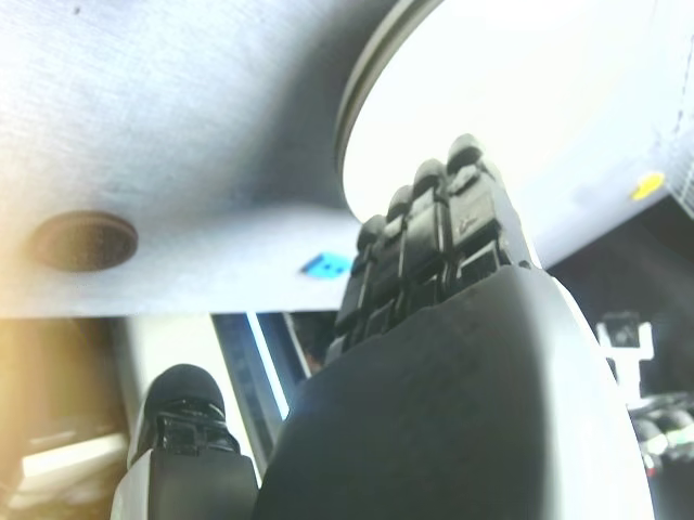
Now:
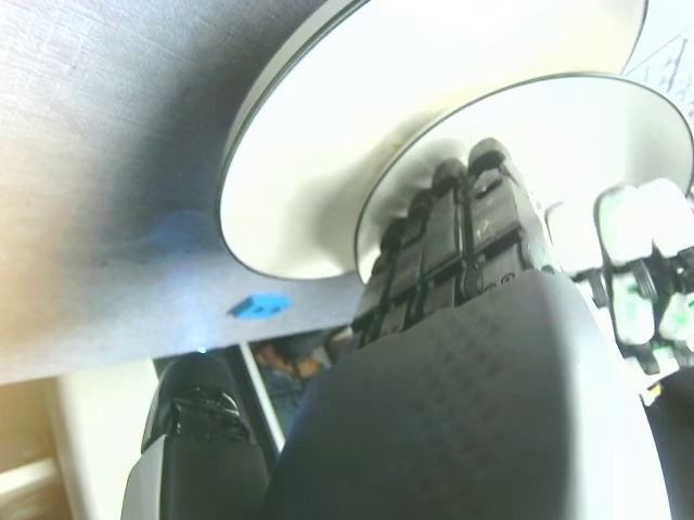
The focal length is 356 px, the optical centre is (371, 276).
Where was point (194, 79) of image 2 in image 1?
[329, 35]
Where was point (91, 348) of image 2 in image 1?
[198, 288]
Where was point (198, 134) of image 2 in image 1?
[321, 82]
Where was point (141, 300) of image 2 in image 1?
[245, 241]
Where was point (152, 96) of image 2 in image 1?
[301, 47]
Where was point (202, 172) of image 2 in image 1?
[316, 117]
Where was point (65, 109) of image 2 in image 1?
[248, 52]
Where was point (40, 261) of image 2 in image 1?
[193, 185]
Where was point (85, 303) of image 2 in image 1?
[208, 236]
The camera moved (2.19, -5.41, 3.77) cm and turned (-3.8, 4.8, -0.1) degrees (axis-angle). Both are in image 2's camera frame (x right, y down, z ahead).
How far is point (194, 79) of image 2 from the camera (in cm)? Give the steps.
Same point in image 1: (329, 35)
Lens distortion: small
With the camera's turn undone = (329, 35) rotated by (3.8, -4.8, 0.1) degrees = (296, -5)
Disparity in x = 296 - 194 = 102 px
Pixels from centre = 296 - 371 = -75 px
Depth = (focal length * move right - pixels from centre * move ahead) / disparity = (356 * 2.19 - (-75) * 3.77) / 102 = (779.64 - (-282.75)) / 102 = 1062.39 / 102 = 10.4 cm
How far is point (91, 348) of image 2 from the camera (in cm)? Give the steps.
Same point in image 1: (198, 288)
Lens distortion: small
With the camera's turn undone = (198, 288) rotated by (3.8, -4.8, 0.1) degrees = (159, 264)
Disparity in y = 264 - 348 = -84 px
Pixels from centre = 264 - 276 = -12 px
Depth = (focal length * move down - pixels from centre * move ahead) / disparity = (356 * (-5.41) - (-12) * 3.77) / (-84) = (-1925.96 - (-45.24)) / (-84) = -1880.72 / (-84) = 22.4 cm
